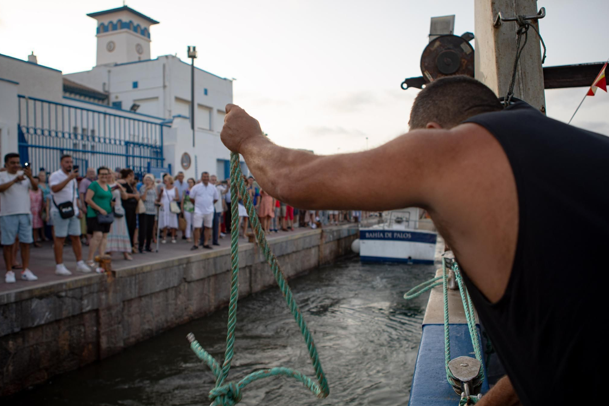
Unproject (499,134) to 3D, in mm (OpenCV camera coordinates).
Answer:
(433, -152, 1013)

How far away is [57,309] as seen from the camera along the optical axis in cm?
603

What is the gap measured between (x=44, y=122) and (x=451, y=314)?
39.5 ft

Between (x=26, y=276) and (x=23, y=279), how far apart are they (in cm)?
10

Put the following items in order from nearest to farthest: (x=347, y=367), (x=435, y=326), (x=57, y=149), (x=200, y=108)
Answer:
(x=435, y=326) < (x=347, y=367) < (x=57, y=149) < (x=200, y=108)

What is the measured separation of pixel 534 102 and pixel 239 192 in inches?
97.9

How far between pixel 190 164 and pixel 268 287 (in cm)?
770

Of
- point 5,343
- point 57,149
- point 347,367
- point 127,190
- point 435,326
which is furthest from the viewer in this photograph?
point 57,149

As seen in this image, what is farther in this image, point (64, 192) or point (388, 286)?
point (388, 286)

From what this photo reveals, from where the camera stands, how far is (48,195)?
1022 centimetres

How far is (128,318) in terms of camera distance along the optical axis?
7371 millimetres

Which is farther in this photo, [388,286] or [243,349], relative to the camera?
[388,286]

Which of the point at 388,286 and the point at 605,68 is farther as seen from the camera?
the point at 388,286

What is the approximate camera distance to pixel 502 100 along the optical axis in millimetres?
3043

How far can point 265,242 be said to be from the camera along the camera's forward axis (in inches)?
73.1

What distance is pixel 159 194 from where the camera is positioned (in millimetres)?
11307

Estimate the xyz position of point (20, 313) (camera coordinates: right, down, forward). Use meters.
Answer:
(-3.42, 1.33, 5.52)

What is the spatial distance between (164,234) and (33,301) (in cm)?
615

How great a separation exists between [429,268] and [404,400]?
10.4 m

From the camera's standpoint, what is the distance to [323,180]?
1195mm

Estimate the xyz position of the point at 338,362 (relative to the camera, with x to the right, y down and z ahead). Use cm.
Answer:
(52, 247, 711)

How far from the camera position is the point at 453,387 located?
2323mm

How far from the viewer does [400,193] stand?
1103mm
